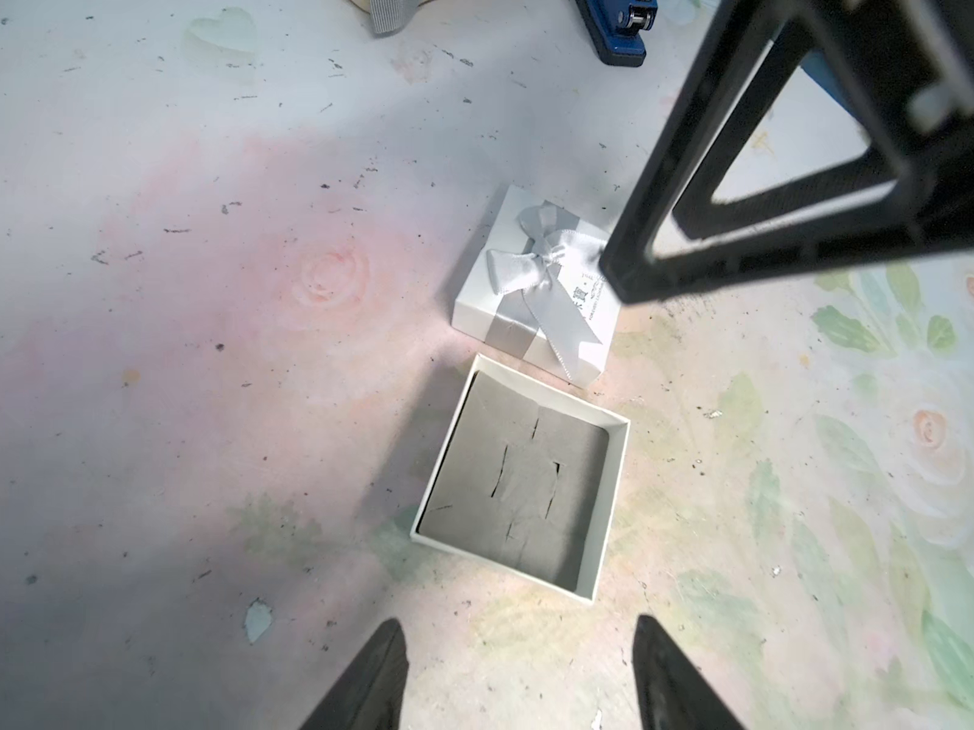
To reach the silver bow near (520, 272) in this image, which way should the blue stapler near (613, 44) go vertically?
down

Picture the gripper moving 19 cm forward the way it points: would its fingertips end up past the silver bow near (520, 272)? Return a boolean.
true

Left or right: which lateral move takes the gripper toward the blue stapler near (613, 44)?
right

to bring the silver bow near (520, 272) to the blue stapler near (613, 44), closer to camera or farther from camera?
farther

